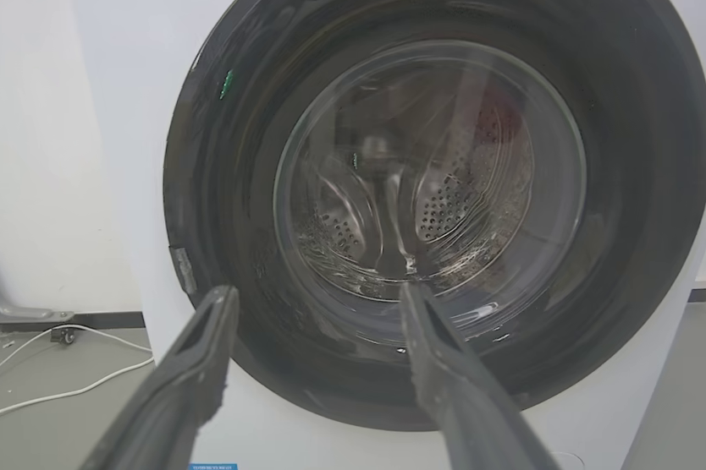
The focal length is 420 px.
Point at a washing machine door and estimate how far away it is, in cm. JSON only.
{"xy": [642, 191], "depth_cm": 36.8}
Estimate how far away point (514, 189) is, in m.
0.443
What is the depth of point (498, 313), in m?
0.468
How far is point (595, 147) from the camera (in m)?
0.367
